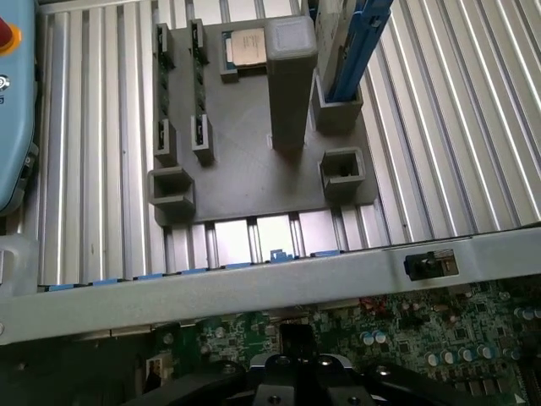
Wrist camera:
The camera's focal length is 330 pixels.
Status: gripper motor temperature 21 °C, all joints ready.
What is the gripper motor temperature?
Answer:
21 °C
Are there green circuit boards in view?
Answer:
Yes, green circuit boards are visible at the bottom.
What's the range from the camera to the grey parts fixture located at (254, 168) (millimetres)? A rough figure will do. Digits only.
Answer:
319
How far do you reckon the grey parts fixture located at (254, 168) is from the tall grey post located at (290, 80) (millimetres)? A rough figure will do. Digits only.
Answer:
118
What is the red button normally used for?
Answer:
It is normally used to stop a machine in an emergency.
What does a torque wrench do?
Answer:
It tightens a bolt or nut to a set torque.
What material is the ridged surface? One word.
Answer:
Metal
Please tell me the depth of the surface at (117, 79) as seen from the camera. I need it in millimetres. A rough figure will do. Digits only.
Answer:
357
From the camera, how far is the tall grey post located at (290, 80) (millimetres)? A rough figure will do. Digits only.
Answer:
213
